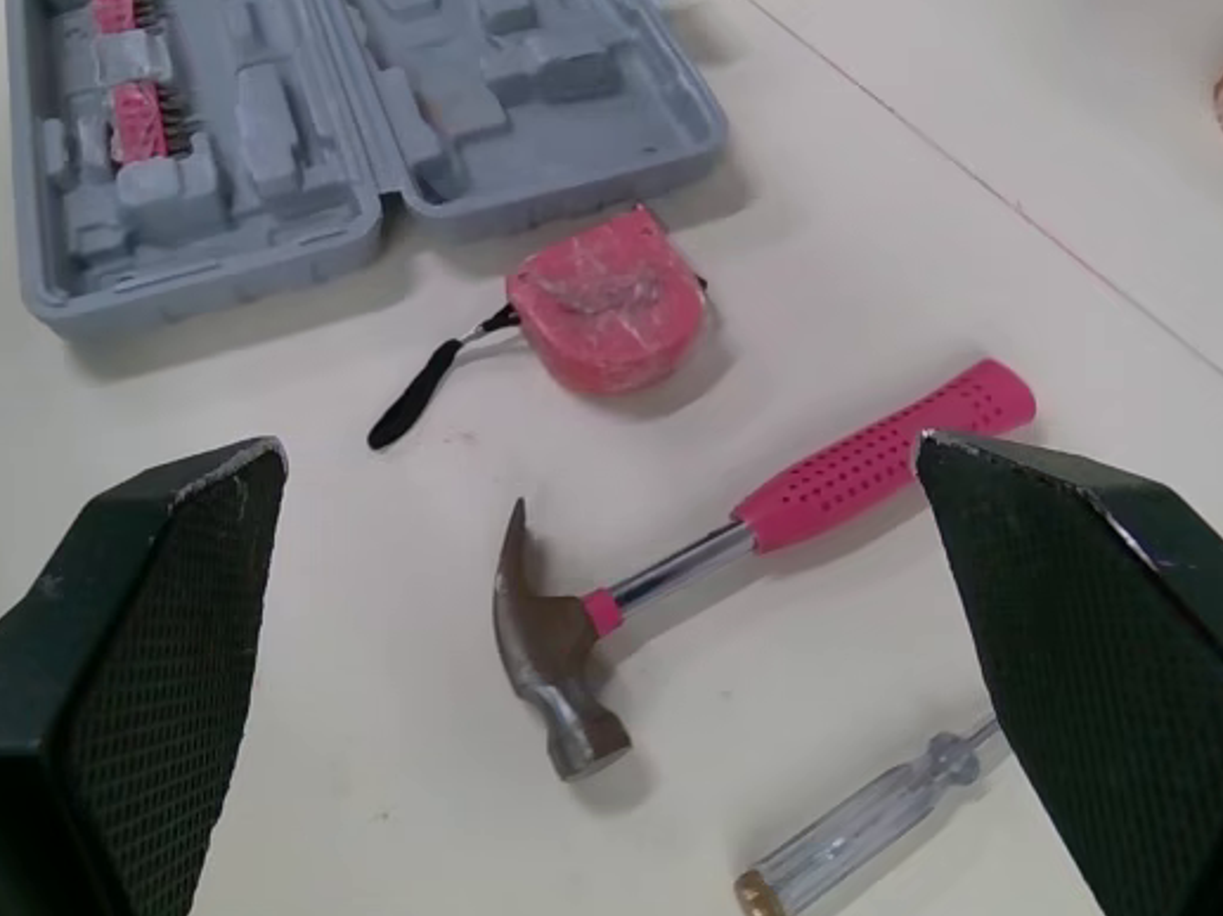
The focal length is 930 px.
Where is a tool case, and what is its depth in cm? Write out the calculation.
Location: (453, 55)
Edge pixels: (16, 159), (665, 27)
Size in pixels = sqrt((665 - 16)^2 + (159 - 27)^2) = 662 px
Physical size: about 25.4 cm
Depth = focal length * physical size / size in pixels = 930 * 25.4 / 662 = 35.7 cm
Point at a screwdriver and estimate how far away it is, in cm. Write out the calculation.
Location: (798, 874)
Edge pixels: (855, 795), (890, 845)
Size in pixels = sqrt((890 - 855)^2 + (845 - 795)^2) = 61 px
Physical size: about 1.6 cm
Depth = focal length * physical size / size in pixels = 930 * 1.6 / 61 = 24.4 cm
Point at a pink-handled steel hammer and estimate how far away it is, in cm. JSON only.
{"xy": [547, 635], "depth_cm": 24.8}
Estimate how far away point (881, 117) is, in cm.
37.1
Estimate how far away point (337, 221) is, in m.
0.333
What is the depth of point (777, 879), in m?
0.221
